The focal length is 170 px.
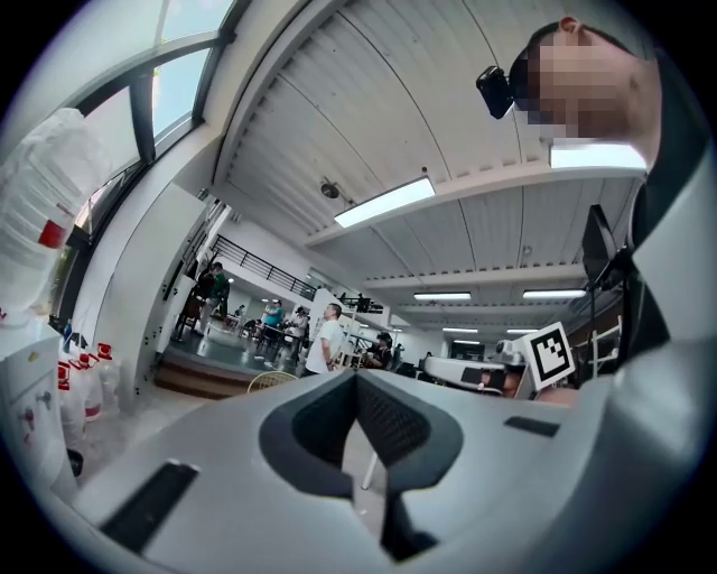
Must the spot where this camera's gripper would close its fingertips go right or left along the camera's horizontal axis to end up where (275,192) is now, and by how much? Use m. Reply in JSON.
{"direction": "left", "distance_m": 1.204}

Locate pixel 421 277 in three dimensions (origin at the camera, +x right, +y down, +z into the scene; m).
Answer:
(1.369, -0.223, 3.415)

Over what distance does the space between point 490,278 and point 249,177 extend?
4.173 metres

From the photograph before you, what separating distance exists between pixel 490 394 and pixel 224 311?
4.232 meters

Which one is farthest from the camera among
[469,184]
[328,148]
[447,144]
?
[328,148]

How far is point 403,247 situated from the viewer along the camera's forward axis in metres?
2.723

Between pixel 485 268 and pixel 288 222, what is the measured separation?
140.48 inches

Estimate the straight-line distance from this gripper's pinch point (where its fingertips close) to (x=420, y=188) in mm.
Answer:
1578

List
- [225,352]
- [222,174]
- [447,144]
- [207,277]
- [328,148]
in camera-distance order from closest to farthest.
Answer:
1. [447,144]
2. [328,148]
3. [222,174]
4. [207,277]
5. [225,352]

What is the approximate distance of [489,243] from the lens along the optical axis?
6.667 feet

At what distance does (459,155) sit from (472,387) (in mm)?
1839

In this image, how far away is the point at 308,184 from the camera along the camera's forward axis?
77.04 inches

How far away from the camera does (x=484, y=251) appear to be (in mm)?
2206

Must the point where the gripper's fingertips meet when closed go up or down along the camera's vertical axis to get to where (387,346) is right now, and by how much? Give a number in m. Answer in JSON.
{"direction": "down", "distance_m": 0.939}

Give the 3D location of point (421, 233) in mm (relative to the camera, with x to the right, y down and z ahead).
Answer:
(946, -786, 2304)

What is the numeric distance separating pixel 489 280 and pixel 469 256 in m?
0.658

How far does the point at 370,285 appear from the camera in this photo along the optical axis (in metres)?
4.236

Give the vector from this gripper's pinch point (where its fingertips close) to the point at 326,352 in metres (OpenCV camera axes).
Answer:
(-0.322, 0.632, 1.618)

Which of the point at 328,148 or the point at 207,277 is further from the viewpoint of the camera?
the point at 207,277

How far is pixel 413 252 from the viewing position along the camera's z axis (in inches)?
109.86

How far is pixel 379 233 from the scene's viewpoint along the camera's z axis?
2.557m

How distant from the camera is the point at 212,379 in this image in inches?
65.79

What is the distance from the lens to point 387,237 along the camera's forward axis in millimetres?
2605

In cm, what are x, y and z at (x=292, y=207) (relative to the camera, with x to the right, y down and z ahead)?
(-99.4, -126.4, 244.6)

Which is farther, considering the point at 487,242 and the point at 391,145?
the point at 487,242

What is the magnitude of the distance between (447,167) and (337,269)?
286.8 cm
